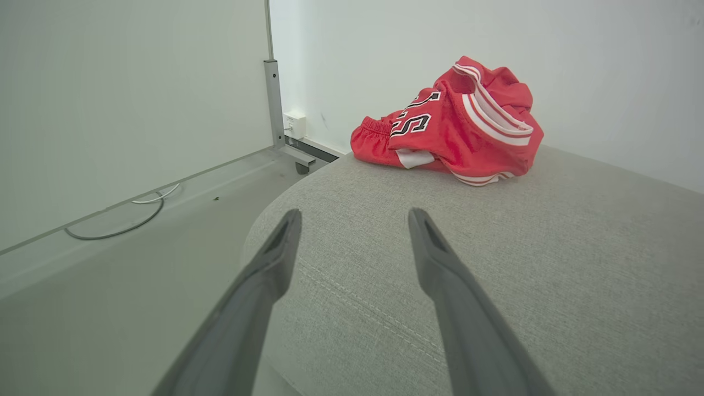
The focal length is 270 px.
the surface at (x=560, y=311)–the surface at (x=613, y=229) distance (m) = 0.136
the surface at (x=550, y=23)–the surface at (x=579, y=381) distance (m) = 0.684
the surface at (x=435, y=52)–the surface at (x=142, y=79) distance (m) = 0.752
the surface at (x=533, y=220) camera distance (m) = 0.286
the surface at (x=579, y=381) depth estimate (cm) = 17.8
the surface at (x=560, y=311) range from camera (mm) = 211
